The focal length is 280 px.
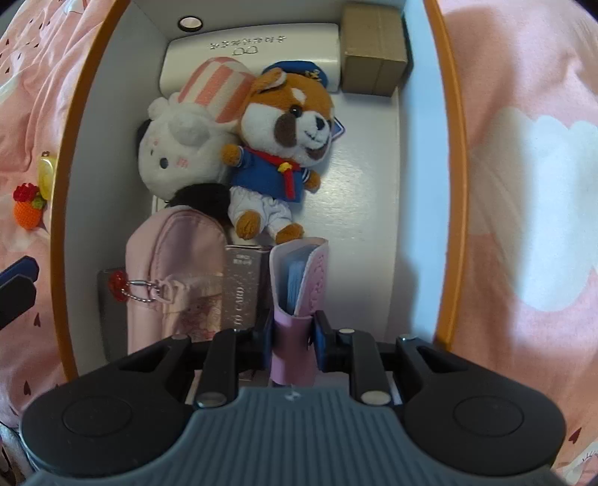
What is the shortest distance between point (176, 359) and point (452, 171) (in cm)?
12.9

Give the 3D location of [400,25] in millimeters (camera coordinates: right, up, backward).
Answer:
(77, 165, -143)

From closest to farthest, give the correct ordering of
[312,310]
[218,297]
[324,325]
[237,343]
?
[237,343] → [324,325] → [312,310] → [218,297]

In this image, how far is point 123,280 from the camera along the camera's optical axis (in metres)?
0.147

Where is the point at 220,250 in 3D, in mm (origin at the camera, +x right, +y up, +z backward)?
(-50, 1, -188)

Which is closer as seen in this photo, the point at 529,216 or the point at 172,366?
the point at 172,366

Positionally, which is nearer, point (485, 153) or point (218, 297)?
point (485, 153)

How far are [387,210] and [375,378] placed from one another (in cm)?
16.5

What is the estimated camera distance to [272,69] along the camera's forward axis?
0.487 ft

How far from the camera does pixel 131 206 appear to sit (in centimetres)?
19.8

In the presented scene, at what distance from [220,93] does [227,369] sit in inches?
6.42

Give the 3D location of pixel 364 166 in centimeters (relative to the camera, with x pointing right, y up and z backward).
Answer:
(5.5, 6.6, -20.7)

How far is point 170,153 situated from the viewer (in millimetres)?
160

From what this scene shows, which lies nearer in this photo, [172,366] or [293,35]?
[172,366]

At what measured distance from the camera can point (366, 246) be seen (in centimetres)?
21.2

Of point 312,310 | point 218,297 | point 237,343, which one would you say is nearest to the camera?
point 237,343

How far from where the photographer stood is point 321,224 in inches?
8.46

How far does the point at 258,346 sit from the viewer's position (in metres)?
0.094

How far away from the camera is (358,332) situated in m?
0.098

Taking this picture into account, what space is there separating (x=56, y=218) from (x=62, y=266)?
3.0 cm

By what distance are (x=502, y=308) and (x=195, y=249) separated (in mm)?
185

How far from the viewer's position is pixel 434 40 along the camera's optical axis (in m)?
0.104

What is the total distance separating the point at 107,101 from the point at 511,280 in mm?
273
